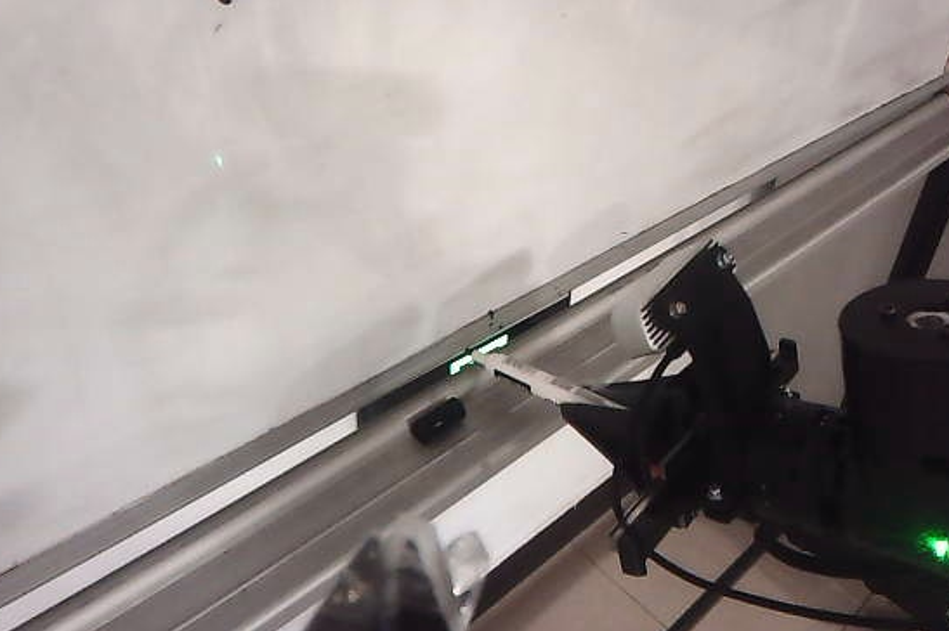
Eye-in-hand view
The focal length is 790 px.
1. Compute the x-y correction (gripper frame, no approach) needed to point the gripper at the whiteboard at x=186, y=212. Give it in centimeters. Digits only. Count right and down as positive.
[-10.3, 6.2]
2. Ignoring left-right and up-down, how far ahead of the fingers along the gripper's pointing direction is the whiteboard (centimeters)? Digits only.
21.9
